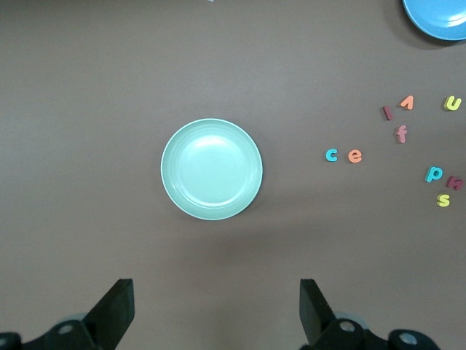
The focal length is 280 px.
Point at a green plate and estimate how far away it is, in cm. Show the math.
Position in the image: (211, 168)
Edge pixels: (160, 169), (262, 169)
Apparent size = 262 - 160 = 102 px
True size ≈ 19.8 cm
Depth = focal length · true size / apparent size = 280 · 19.8 / 102 = 54.4 cm
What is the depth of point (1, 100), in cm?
56.7
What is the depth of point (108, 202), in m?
0.587
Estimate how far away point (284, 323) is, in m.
0.610
